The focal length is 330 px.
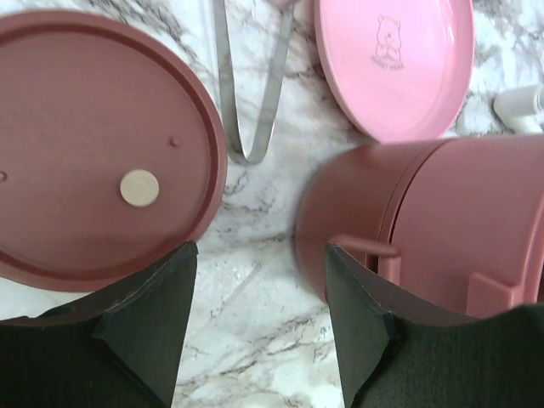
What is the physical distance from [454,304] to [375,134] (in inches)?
6.44

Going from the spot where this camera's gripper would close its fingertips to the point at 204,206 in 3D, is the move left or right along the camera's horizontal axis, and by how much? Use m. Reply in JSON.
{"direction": "left", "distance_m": 0.038}

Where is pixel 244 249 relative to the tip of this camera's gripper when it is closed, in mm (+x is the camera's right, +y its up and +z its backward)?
(-16, -12, -97)

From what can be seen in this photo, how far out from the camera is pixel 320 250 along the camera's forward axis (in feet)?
0.753

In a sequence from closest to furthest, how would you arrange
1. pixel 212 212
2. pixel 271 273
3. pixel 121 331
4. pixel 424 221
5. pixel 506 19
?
pixel 121 331 → pixel 424 221 → pixel 212 212 → pixel 271 273 → pixel 506 19

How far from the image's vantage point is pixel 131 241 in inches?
7.62

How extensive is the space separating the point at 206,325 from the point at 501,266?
184mm

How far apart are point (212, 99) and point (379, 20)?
177mm

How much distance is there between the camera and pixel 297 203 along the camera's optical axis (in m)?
0.268

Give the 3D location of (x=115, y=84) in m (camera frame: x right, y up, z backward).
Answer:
(-0.089, 0.069, -0.183)

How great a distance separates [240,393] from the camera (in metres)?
0.258

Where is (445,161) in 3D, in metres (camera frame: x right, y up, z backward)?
(0.091, 0.025, -0.176)

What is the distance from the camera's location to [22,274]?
0.162 m

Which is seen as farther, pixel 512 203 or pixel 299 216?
pixel 299 216

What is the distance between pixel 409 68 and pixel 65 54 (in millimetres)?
284

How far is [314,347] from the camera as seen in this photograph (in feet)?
0.970

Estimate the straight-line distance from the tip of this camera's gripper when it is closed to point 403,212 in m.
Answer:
0.081

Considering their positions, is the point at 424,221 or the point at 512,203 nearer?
the point at 512,203

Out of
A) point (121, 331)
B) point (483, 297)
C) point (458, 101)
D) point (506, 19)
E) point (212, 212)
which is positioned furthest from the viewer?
point (506, 19)

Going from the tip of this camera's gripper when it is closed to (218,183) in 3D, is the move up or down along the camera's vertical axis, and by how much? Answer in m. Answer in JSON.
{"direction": "up", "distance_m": 0.034}

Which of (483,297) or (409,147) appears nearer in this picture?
(483,297)

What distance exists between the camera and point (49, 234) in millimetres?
174

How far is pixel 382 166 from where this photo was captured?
0.209 metres

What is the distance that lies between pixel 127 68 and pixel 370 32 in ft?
0.673

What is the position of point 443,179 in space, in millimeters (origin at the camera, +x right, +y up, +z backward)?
(86, 14, -169)

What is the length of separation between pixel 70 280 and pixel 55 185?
0.050 meters

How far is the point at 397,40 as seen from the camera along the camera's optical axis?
0.998 ft
